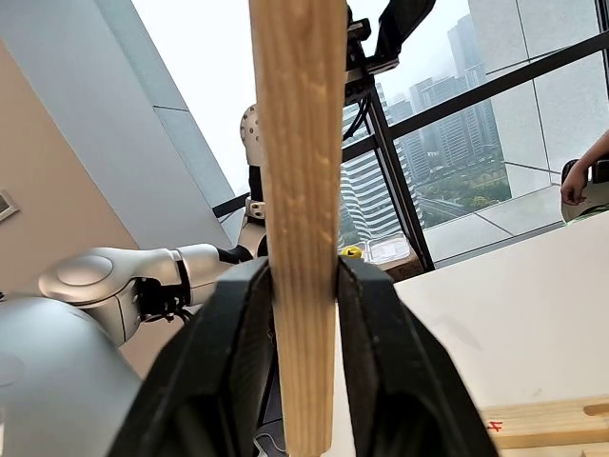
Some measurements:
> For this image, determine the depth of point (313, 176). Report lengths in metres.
About 0.084 m
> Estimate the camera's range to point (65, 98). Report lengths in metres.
About 0.921 m
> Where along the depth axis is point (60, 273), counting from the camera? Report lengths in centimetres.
About 25.8 cm
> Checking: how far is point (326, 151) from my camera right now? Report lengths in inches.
About 3.2 in
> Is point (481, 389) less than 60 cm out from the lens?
Yep
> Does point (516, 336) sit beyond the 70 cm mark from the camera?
Nope
